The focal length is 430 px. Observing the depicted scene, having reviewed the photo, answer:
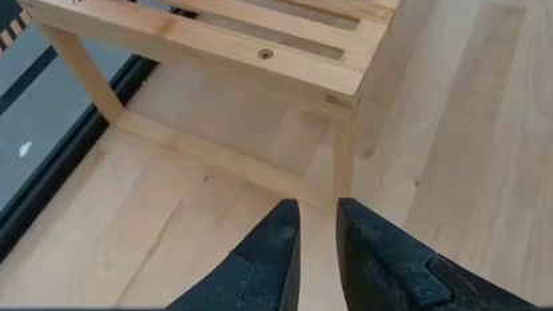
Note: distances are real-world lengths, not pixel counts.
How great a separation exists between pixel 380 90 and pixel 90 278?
0.315m

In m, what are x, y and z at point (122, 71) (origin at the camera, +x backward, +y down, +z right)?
(-0.450, -0.088, -0.161)

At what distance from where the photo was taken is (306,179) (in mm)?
387

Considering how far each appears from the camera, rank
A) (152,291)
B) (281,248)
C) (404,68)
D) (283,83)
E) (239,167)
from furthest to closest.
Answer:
(404,68), (239,167), (152,291), (283,83), (281,248)

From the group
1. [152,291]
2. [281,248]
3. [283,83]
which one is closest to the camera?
[281,248]

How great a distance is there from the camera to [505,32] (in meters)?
0.453

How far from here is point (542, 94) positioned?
411 mm

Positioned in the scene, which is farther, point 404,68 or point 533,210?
point 404,68

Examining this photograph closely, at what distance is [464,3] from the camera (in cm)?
48.1

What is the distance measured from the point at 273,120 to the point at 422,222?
167mm

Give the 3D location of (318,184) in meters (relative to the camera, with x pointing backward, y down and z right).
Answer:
(-0.384, 0.026, 0.037)

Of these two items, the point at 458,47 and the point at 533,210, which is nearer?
the point at 533,210

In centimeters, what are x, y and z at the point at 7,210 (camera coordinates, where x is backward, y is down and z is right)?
(-37.8, 4.8, -23.5)

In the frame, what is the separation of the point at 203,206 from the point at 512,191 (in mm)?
265

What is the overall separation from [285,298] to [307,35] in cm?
20.3

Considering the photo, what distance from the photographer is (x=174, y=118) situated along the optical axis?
1.432ft

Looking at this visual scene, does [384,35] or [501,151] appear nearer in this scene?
[384,35]

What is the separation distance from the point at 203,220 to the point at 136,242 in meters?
0.059

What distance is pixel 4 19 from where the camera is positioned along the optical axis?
6.156 feet

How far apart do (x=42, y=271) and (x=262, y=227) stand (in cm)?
35.6

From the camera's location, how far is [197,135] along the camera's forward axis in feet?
1.390

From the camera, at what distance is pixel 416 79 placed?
433 mm

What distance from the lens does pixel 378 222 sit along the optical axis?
0.289 ft
